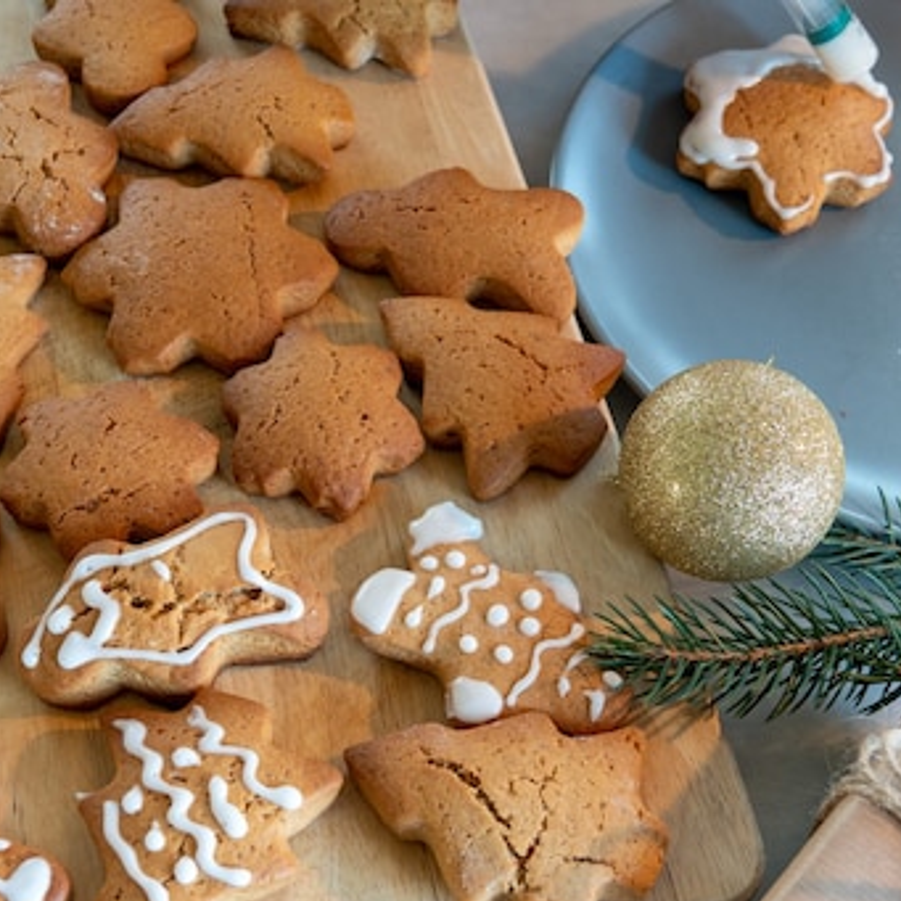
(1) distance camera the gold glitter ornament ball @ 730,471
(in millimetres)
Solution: 597 millimetres
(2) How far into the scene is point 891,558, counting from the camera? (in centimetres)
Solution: 62.8 centimetres
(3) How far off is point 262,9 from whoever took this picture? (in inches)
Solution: 29.1 inches
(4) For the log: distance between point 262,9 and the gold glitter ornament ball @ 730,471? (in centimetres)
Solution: 24.9 centimetres
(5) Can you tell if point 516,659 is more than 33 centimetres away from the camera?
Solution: yes
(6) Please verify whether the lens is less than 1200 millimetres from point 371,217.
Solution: yes
